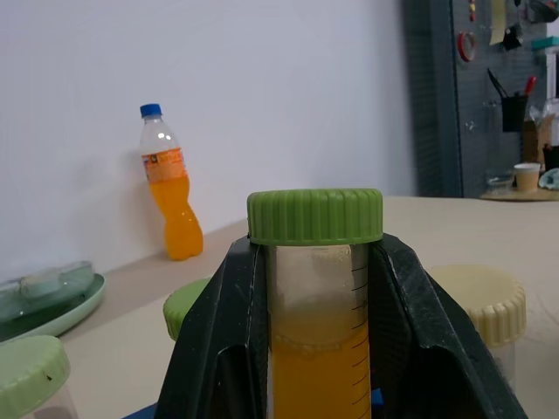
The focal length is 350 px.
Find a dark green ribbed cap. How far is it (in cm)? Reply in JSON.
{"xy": [315, 216], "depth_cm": 7.4}
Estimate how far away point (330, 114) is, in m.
0.91
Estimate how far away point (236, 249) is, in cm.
8.2
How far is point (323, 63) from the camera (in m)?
0.88
